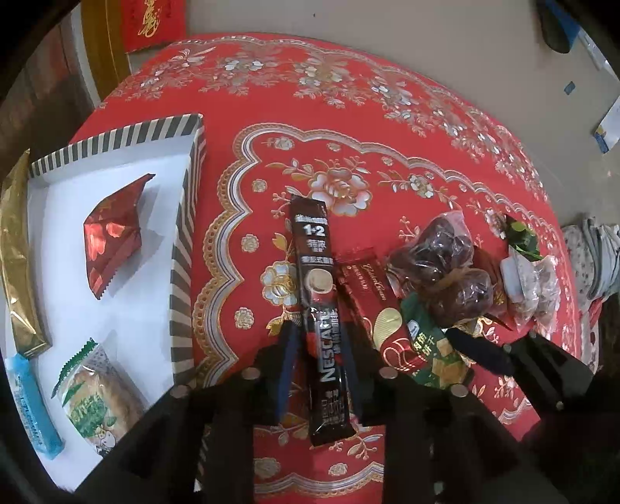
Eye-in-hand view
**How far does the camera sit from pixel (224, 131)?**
16.5cm

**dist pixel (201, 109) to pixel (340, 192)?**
15.7cm

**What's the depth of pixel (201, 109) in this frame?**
16.9cm

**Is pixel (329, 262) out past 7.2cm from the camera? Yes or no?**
yes

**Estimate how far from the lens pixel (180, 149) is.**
13.7cm

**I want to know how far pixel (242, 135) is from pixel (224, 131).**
1.7cm

